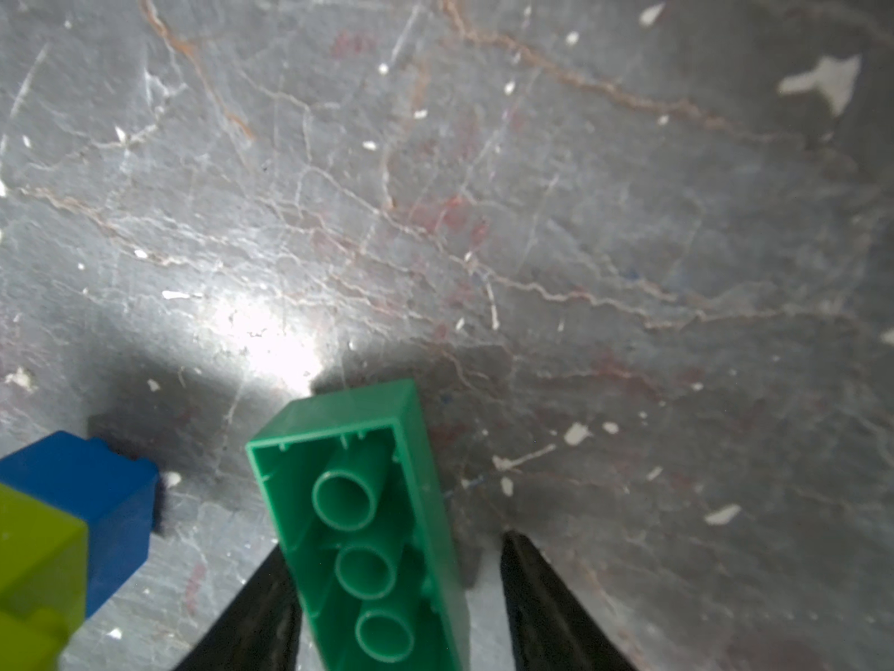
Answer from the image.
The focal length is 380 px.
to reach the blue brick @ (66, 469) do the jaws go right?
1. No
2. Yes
1
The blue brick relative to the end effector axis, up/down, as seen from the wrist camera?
1.5 centimetres up
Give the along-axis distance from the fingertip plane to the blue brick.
1.0 centimetres
